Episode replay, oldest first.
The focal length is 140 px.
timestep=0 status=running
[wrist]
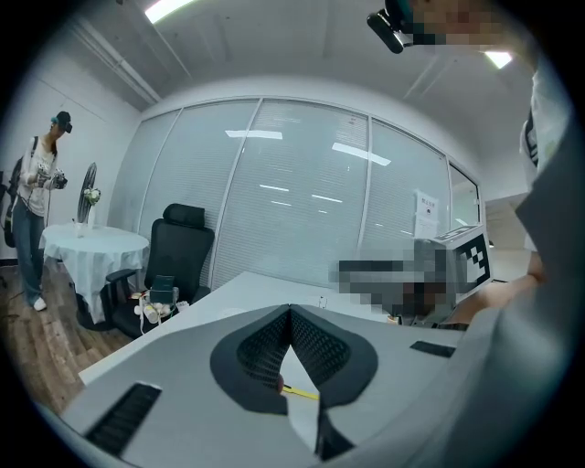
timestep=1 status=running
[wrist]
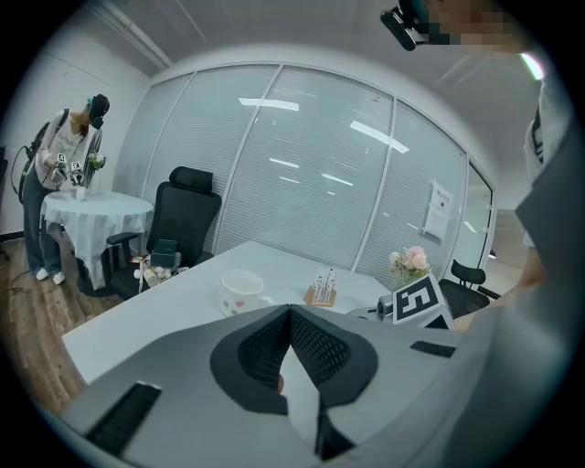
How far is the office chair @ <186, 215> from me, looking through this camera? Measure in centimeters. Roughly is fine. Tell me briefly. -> That's 87 cm.
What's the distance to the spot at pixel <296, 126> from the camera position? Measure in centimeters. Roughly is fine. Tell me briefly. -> Roughly 90 cm from the viewpoint.
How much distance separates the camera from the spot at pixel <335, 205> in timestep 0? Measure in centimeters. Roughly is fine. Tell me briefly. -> 102 cm, roughly.
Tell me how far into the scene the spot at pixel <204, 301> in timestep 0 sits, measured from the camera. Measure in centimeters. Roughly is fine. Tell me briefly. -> About 47 cm.
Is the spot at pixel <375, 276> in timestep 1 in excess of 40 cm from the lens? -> Yes.
